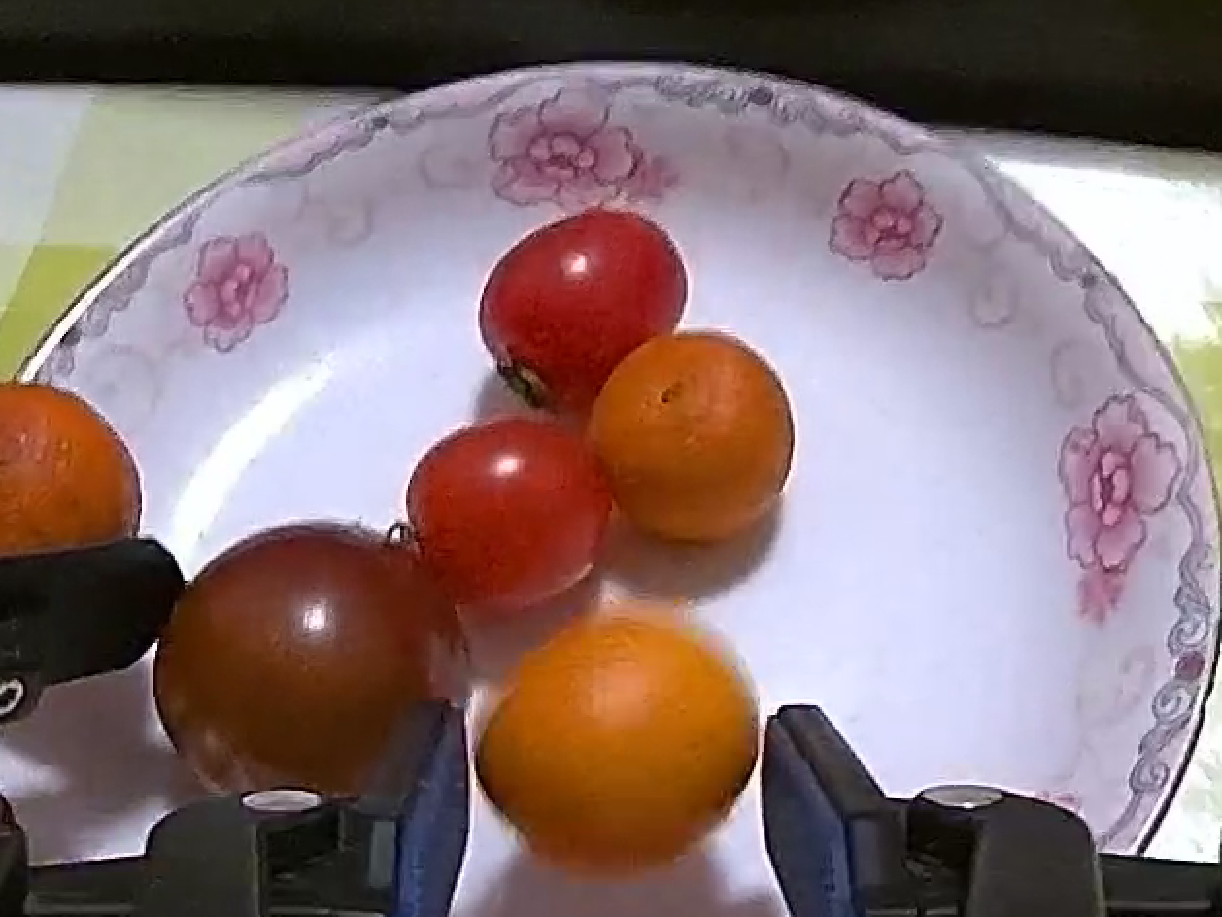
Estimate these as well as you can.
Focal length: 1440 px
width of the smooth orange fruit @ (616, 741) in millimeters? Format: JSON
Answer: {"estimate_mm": 28}
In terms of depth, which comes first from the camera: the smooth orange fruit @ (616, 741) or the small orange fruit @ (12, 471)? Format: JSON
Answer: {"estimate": "smooth orange fruit"}
